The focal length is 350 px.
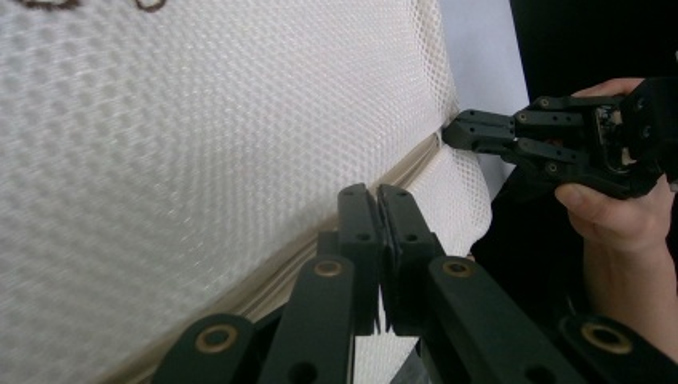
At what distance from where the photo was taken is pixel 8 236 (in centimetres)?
8.1

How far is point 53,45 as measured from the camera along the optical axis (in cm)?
8.8

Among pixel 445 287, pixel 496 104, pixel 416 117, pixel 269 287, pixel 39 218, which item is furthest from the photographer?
pixel 496 104

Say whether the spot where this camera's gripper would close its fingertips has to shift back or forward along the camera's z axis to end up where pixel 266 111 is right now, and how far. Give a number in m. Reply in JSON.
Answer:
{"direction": "forward", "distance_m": 0.024}

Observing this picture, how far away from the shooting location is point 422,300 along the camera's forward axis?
0.262ft

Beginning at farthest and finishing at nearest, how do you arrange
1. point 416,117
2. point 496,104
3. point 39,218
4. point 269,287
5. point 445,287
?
point 496,104 > point 416,117 > point 269,287 > point 39,218 > point 445,287

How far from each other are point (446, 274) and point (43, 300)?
0.096m

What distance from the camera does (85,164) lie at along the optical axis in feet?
0.302

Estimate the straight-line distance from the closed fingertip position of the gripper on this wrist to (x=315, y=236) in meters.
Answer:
0.044

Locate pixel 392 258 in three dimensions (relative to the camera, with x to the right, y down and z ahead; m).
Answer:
(0.013, 0.016, 0.083)

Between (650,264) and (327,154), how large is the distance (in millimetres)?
280

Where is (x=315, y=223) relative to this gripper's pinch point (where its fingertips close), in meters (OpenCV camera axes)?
(-0.020, 0.006, 0.038)

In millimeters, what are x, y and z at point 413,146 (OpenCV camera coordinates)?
(47, -29, 221)

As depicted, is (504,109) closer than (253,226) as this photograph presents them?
No

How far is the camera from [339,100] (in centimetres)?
17.0

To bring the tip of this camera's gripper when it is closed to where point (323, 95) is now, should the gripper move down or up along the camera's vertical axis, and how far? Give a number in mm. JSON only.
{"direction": "up", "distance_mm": 53}

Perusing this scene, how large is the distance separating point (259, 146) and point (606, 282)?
1.079ft

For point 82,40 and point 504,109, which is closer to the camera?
point 82,40

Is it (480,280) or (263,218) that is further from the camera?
(263,218)

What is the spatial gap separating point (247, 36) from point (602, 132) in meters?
0.232

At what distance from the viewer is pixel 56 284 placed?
8.7 cm

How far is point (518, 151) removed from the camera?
227 mm

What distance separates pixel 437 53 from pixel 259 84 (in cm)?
15.1

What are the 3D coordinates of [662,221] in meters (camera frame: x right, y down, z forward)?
(0.230, 0.021, 0.245)

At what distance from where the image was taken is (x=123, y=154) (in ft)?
0.324

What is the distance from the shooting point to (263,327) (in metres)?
0.065

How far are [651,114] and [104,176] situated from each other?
0.272 metres
